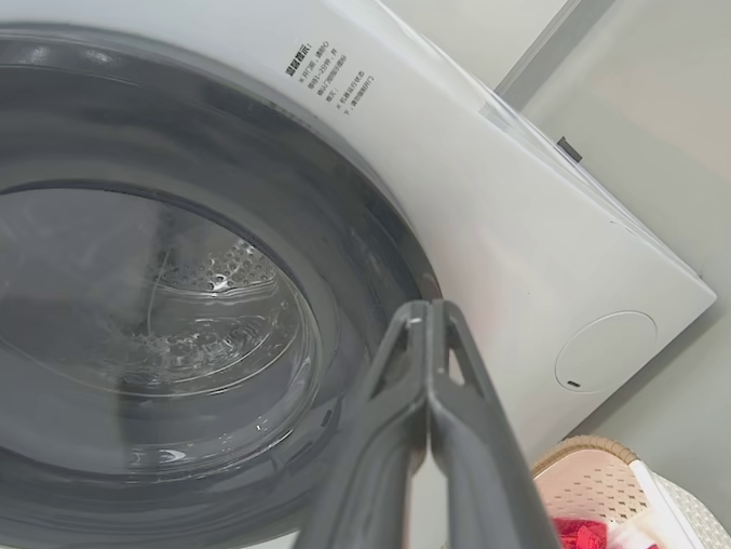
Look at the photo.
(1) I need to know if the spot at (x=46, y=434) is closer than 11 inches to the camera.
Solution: No.
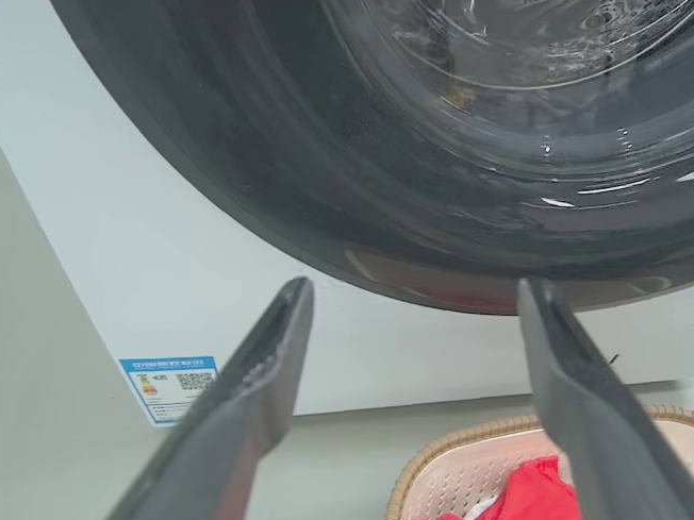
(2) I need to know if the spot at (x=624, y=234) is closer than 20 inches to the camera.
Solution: Yes.
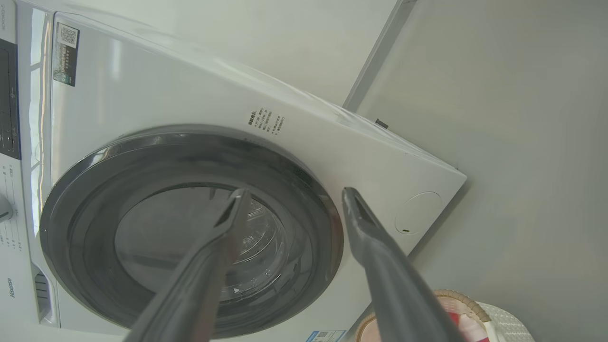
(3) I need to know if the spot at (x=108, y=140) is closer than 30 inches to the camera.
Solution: Yes.
